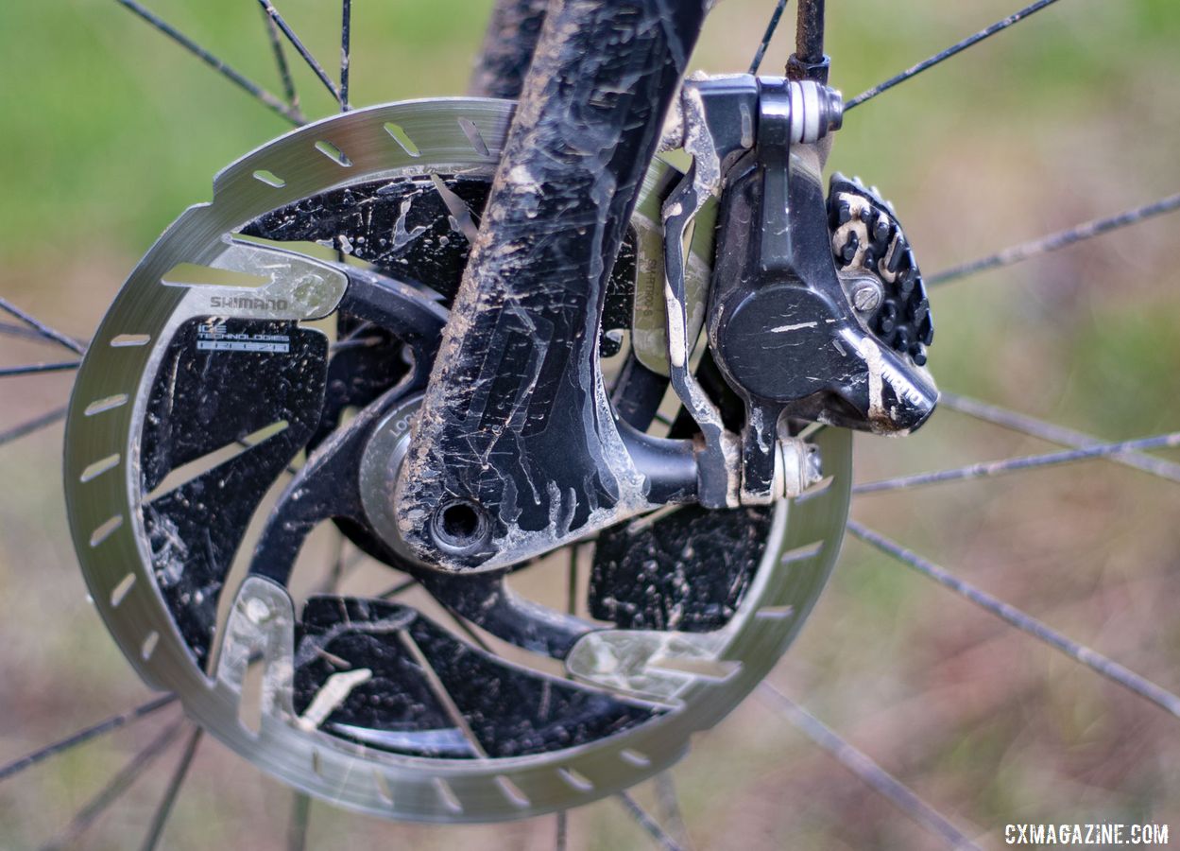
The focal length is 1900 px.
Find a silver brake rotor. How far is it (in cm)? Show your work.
Position in the image: (271, 613)
Endpoints: (136, 270), (667, 766)
Size in pixels = √((667 − 136)² + (766 − 270)²) = 727 px
Actual size ≈ 15.6 cm
Distance from the camera = focal length × actual size ÷ size in pixels = 1900 × 15.6 ÷ 727 = 40.8 cm
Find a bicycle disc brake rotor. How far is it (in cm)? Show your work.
Position in the image: (283, 412)
Endpoints: (147, 258), (649, 772)
Size in pixels = √((649 − 147)² + (772 − 258)²) = 718 px
Actual size ≈ 15.4 cm
Distance from the camera = focal length × actual size ÷ size in pixels = 1900 × 15.4 ÷ 718 = 40.8 cm
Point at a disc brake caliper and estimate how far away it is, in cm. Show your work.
Position in the image: (792, 286)
Endpoints: (753, 77), (810, 474)
Size in pixels = √((810 − 753)² + (474 − 77)²) = 401 px
Actual size ≈ 7.9 cm
Distance from the camera = focal length × actual size ÷ size in pixels = 1900 × 7.9 ÷ 401 = 37.4 cm
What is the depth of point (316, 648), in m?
0.415
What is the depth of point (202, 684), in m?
0.413
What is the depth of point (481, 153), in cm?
37.1
